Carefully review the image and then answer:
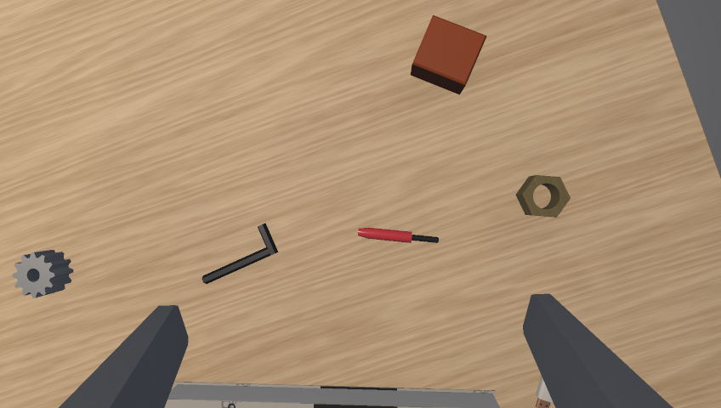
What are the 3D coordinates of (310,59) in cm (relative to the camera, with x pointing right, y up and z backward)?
(-3.4, 10.0, -27.1)

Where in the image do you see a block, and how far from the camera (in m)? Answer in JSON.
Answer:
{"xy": [447, 54], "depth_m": 0.240}

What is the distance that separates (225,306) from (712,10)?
4.349 feet

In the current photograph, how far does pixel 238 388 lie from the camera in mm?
271

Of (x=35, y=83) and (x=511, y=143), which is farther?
(x=35, y=83)

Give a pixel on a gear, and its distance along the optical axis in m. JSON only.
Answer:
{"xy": [42, 273], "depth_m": 0.269}

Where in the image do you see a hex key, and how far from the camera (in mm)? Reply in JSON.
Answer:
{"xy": [246, 259], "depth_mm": 269}

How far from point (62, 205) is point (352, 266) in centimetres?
21.6

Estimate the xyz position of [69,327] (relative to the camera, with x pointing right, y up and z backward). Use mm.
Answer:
(-212, -90, -285)

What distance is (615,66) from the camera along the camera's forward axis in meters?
0.256

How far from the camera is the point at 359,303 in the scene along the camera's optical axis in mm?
269

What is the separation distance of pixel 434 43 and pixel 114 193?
244mm

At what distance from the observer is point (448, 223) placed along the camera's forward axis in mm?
264

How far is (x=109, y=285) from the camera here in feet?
0.926

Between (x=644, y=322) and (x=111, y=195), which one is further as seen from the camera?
(x=111, y=195)

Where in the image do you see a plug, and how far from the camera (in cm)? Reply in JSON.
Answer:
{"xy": [394, 235], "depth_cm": 25.9}

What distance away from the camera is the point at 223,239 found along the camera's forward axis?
27.6 centimetres

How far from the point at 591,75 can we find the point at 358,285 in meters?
0.208

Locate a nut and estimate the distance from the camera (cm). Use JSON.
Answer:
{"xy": [555, 193], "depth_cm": 25.1}

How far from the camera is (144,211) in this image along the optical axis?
0.280 metres

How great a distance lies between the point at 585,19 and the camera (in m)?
0.257
